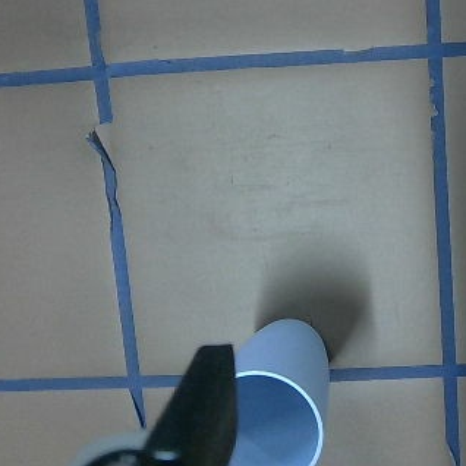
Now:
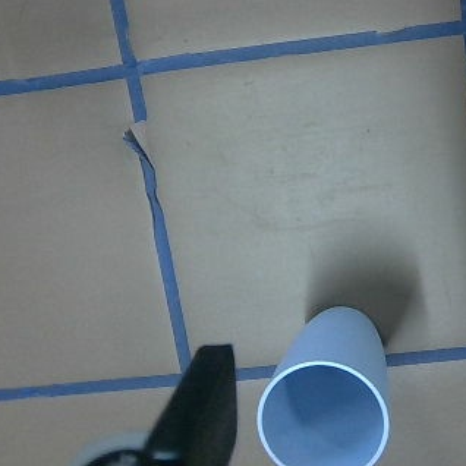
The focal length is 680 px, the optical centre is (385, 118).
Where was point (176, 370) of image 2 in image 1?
[123, 372]
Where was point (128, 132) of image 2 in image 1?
[92, 133]
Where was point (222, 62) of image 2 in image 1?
[189, 70]
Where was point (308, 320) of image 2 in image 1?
[257, 330]
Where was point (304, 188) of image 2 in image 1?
[262, 199]
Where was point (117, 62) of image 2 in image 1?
[87, 63]
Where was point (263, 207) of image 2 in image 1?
[220, 215]
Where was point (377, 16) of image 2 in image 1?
[344, 35]
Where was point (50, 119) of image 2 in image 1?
[16, 115]
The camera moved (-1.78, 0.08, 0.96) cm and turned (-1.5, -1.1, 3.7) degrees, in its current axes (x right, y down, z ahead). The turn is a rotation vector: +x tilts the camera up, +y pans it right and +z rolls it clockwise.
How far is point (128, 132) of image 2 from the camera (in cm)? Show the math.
Same point in image 1: (92, 133)
Lens distortion: small
Without the rotation = (92, 133) rotated by (1.5, 1.1, -3.7) degrees = (109, 133)
Shift in x = 109 - 128 = -19 px
Pixels from centre = 109 - 385 = -276 px
Depth = (focal length * move right - pixels from centre * move ahead) / shift = (680 * (-1.78) - (-276) * 0.96) / (-19) = (-1210.4 - (-264.96)) / (-19) = -945.44 / (-19) = 49.8 cm
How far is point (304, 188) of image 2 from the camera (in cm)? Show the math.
Same point in image 1: (262, 199)
Lens distortion: small
Without the rotation = (262, 199) rotated by (1.5, 1.1, -3.7) degrees = (281, 188)
Shift in x = 281 - 304 = -23 px
Pixels from centre = 281 - 385 = -104 px
Depth = (focal length * move right - pixels from centre * move ahead) / shift = (680 * (-1.78) - (-104) * 0.96) / (-23) = (-1210.4 - (-99.84)) / (-23) = -1110.56 / (-23) = 48.3 cm
